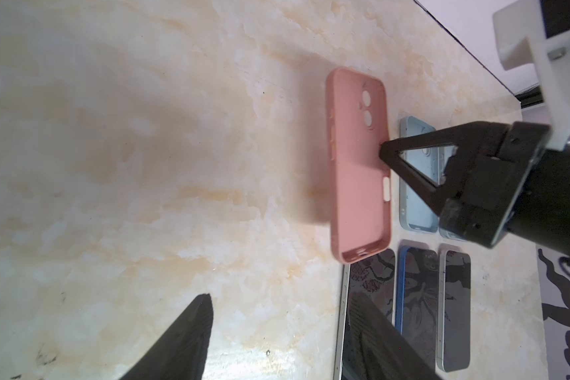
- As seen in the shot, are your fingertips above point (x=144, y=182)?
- no
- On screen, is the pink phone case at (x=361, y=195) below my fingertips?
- no
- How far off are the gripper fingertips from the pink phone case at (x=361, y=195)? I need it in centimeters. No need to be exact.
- approx. 14 cm
